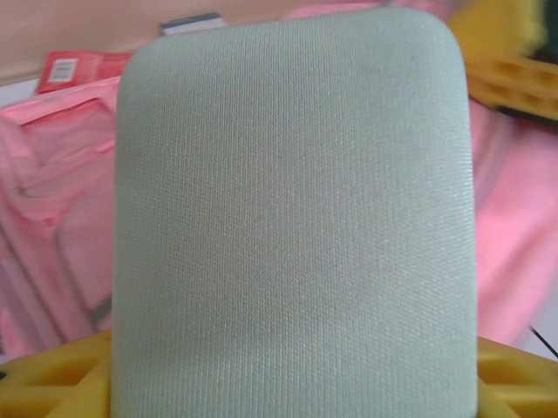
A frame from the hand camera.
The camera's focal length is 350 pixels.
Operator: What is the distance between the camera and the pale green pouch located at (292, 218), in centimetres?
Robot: about 5.9 cm
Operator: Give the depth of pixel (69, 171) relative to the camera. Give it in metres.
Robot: about 0.242 m
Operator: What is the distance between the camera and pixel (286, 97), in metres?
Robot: about 0.061 m
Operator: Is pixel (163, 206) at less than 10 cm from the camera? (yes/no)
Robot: yes
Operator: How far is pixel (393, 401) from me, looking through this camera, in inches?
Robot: about 2.1 in
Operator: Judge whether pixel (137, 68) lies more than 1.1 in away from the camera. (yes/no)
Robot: yes
